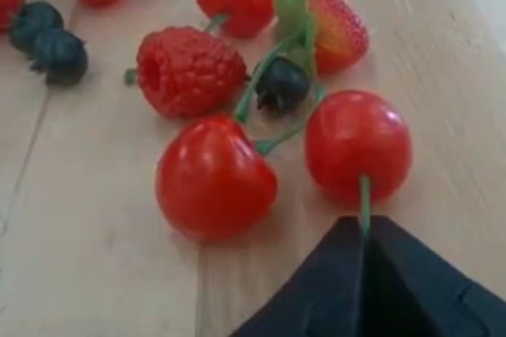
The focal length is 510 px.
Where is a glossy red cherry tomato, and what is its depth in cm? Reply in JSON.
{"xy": [356, 128], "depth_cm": 10.8}
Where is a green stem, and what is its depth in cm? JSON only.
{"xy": [367, 184], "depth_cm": 11.0}
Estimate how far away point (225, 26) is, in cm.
15.0
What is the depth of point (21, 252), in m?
0.11
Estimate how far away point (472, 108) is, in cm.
14.0
